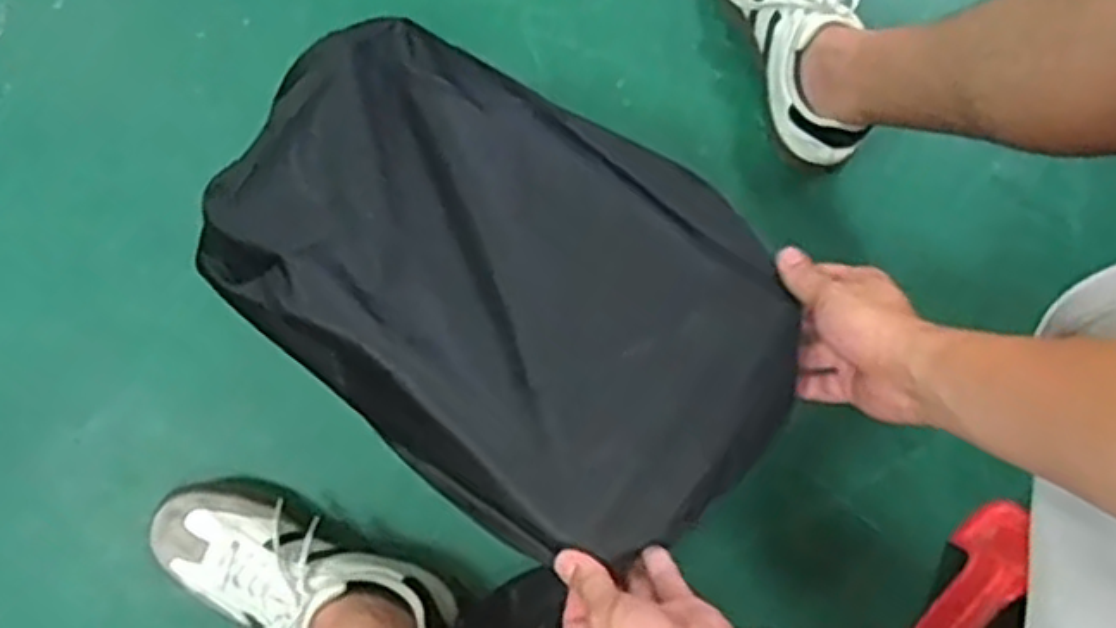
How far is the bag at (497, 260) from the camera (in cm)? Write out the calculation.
Edges: (275, 99), (746, 474)
True size ≈ 40.2 cm
Apparent size = √((746 − 275)² + (474 − 99)²) = 602 px
Focal length ≈ 1000 px
Depth = focal length × true size / apparent size = 1000 × 40.2 / 602 = 66.8 cm
